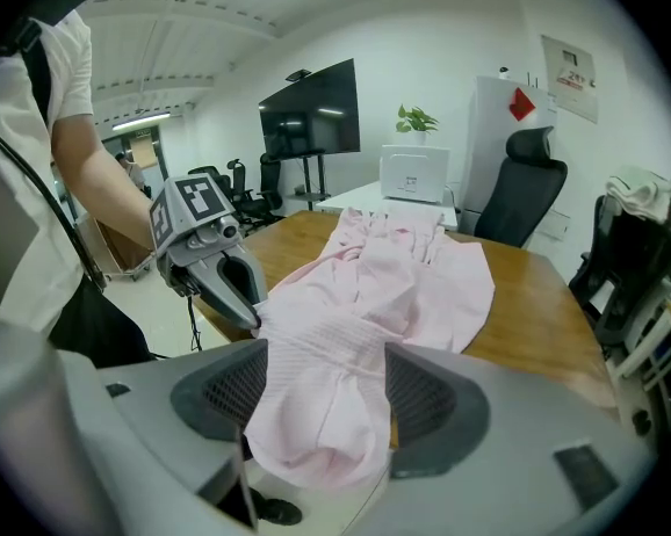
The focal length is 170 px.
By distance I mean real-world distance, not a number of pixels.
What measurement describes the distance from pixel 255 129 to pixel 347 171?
68.57 inches

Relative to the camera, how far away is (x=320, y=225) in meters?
0.65

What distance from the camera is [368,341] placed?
186mm

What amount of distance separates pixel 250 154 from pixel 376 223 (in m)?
3.02

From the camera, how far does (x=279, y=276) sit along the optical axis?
0.40 meters

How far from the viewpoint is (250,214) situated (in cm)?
248.2

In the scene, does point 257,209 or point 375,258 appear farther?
point 257,209

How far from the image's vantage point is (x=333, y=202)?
0.86 metres

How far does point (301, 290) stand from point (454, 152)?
183.3cm

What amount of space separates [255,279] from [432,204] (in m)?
0.86

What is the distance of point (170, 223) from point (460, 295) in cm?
44.9

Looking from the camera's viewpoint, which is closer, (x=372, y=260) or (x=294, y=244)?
(x=372, y=260)

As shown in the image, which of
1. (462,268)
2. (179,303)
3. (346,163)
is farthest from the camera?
(346,163)

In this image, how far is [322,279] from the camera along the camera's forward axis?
302mm

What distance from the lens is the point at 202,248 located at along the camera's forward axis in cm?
17.1

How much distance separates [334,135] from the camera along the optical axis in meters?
1.20

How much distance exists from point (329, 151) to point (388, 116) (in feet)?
2.50

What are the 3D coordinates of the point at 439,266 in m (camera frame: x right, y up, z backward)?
(0.246, 0.002, -0.384)

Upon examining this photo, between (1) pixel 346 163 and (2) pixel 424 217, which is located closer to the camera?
(2) pixel 424 217

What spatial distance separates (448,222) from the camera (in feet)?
1.89

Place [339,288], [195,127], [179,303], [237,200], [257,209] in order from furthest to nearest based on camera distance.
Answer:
[195,127], [257,209], [237,200], [179,303], [339,288]

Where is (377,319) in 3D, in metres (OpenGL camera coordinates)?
(0.051, -0.063, -0.206)

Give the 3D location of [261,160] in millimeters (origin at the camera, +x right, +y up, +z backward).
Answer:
(-1128, 1661, -2295)
